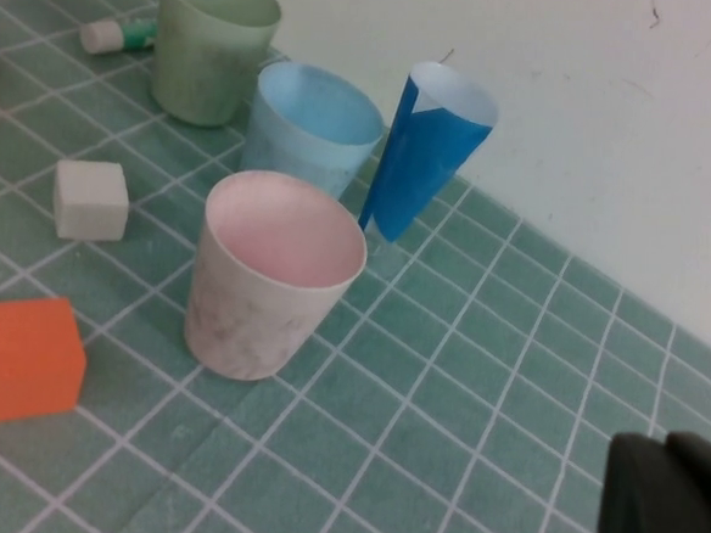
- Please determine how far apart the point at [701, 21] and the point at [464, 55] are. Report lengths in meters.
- 0.159 meters
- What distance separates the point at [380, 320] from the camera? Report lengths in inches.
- 17.6 inches
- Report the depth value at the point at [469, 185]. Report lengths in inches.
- 23.6 inches
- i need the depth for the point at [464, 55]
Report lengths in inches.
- 21.6 inches
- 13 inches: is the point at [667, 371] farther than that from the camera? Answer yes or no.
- yes
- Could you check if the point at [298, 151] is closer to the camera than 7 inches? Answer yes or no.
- no
